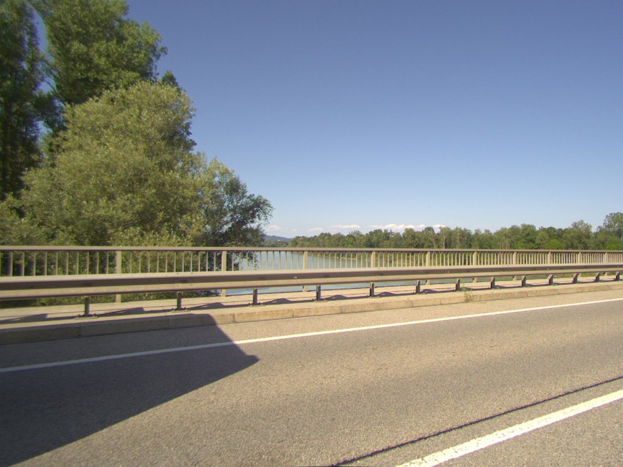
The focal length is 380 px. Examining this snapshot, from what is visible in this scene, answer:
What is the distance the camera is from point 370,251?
9.86 meters

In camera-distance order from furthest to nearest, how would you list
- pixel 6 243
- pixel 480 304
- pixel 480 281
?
pixel 480 281
pixel 480 304
pixel 6 243

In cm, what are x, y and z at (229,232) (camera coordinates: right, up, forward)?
(-293, 2, 1408)

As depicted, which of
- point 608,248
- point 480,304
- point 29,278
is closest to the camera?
point 29,278

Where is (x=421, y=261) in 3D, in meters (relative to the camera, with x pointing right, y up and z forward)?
(3.09, -0.75, 10.55)

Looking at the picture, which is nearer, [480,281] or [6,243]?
[6,243]

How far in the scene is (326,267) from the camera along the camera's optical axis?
24.8 ft

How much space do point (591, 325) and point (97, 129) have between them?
12807mm

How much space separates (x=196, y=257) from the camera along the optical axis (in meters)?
8.70

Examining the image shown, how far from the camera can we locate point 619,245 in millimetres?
15173

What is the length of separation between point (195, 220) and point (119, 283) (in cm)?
304

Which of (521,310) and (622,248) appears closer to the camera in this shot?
(521,310)

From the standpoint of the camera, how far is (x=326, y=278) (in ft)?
24.8

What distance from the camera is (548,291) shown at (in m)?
10.2

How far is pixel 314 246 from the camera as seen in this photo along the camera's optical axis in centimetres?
906

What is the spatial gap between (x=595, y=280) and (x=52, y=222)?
1572 cm

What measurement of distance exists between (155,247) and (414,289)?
5.79 m

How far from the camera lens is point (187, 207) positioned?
33.4 ft

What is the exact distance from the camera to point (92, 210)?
878 centimetres

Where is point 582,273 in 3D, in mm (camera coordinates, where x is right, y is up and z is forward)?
(10170, -1447, 13715)

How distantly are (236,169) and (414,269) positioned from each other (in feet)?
24.4

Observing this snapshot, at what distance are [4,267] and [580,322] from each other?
826cm

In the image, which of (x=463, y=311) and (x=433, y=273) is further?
(x=433, y=273)
